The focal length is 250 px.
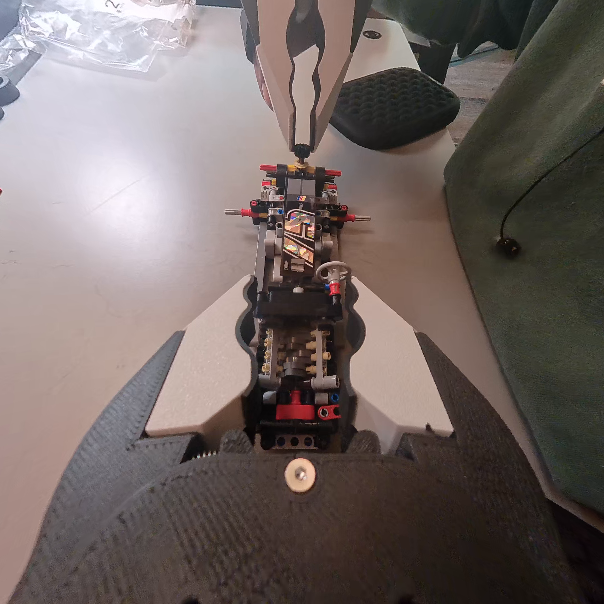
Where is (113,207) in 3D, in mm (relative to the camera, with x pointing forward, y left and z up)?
(248, 184, 92)

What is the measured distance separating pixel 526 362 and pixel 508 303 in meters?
0.044

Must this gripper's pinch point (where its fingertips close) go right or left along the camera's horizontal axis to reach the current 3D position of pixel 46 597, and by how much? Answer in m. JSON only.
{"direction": "left", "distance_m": 0.039}

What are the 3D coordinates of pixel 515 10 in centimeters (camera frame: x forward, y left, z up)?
(25.9, -21.9, 29.9)

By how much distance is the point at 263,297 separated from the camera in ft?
0.532

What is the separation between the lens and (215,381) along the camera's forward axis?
0.074 metres

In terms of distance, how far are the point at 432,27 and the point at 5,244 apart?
1.552ft

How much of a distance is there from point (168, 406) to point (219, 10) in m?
0.707

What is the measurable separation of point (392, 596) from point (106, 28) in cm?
62.9

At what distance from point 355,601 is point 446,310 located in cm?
21.9

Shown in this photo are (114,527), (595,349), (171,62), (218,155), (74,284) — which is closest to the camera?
(114,527)

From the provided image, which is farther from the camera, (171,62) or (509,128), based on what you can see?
(171,62)

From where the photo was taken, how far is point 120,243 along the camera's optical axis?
23.0cm

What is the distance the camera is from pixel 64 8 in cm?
37.1

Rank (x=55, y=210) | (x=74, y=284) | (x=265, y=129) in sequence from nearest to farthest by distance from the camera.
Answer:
1. (x=74, y=284)
2. (x=55, y=210)
3. (x=265, y=129)

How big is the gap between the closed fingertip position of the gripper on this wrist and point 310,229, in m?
0.047

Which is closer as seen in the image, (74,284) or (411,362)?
(411,362)

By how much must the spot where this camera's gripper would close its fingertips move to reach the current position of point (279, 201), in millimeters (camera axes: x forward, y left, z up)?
(70, 20, 74)

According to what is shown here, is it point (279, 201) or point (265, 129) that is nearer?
point (279, 201)

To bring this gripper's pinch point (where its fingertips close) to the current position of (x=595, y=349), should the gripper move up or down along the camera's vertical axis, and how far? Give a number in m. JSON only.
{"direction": "down", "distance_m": 0.040}

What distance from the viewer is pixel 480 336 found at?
210mm

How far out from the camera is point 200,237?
0.239m

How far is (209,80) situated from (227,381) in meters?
0.458

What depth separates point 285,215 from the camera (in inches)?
7.24

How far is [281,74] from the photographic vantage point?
0.578 feet

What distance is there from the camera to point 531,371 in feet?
0.559

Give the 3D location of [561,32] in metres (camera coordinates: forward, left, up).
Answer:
(0.178, -0.183, 0.189)
